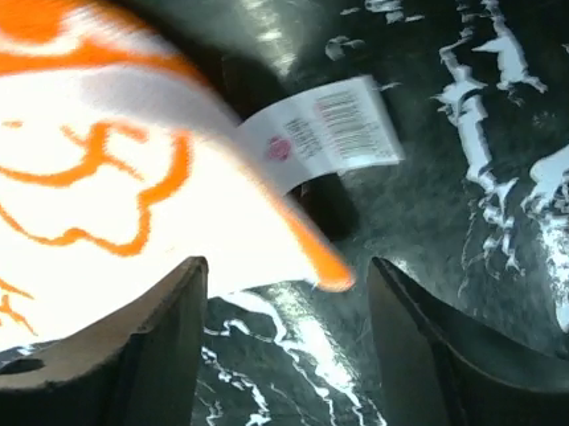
What's the z-distance of the spot at pixel (187, 119) from the camera? Use mm. 175
Report the depth value at the spot at pixel (216, 327). Use mm. 254
What is the depth value of the spot at pixel (174, 285)? Use mm. 120
Depth to the spot at pixel (48, 277), please. Use mm. 255
